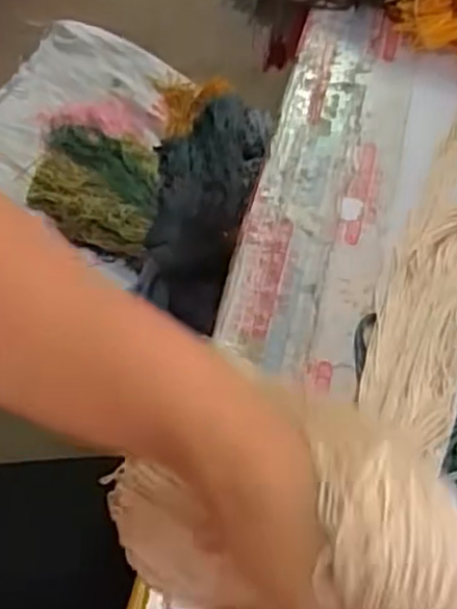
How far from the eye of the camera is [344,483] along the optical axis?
0.860 ft

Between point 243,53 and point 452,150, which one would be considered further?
point 243,53

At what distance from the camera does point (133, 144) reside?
1.153 meters

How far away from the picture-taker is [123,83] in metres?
1.257

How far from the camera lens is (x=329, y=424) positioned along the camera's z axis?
28.8cm

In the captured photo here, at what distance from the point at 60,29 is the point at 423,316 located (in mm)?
1072

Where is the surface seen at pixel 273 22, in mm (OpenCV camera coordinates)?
(36, -227, 577)

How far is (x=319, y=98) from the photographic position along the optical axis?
0.478 m

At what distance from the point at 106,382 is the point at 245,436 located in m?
0.056

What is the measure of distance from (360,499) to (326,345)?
0.493 feet

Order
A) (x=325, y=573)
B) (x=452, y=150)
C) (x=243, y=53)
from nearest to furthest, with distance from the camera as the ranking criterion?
(x=325, y=573)
(x=452, y=150)
(x=243, y=53)

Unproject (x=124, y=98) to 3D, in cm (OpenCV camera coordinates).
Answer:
(-18.3, -36.3, 125.7)

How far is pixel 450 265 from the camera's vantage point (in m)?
0.420

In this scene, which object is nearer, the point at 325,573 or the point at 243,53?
the point at 325,573

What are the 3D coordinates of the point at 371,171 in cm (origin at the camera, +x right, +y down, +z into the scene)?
(8.9, -8.4, 45.6)

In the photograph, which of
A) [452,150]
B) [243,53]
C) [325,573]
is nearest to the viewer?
[325,573]

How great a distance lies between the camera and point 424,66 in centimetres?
50.2

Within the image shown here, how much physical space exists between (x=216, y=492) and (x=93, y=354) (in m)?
0.067

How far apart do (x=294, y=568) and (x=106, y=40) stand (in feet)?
3.943

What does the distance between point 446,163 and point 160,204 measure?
0.661 meters

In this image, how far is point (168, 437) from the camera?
271 millimetres

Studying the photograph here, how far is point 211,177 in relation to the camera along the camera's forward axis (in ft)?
3.628
